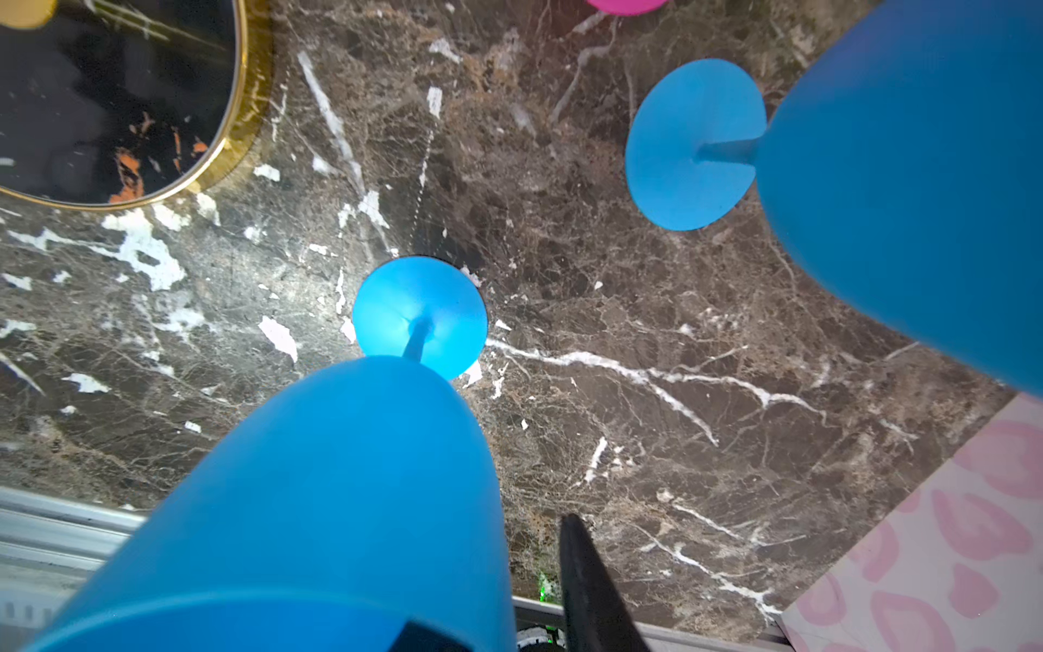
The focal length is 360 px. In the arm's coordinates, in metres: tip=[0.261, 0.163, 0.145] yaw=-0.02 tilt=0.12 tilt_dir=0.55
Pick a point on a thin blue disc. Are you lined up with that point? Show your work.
Thin blue disc: pixel (704, 105)
Spot straight below the gripper: (490, 325)
Gap right in the picture ≈ 0.108 m
Gap up in the picture ≈ 0.109 m
Picture right, in the arm's axes = (cos(yaw), sin(yaw)) = (cos(-0.02), sin(-0.02)) = (1.000, -0.020)
Picture up, in the arm's axes = (-sin(yaw), cos(yaw)) = (0.020, 1.000)
Move = gap right × picture right + gap up × picture up = 0.108 × (1.000, -0.020) + 0.109 × (0.020, 1.000) = (0.110, 0.107) m
New position = tip + move = (0.261, 0.163) + (0.110, 0.107) = (0.371, 0.270) m
Distance to move = √(0.110² + 0.107²) = 0.153 m
Lined up (within 0.02 m)? 0.153 ≥ 0.02, so no
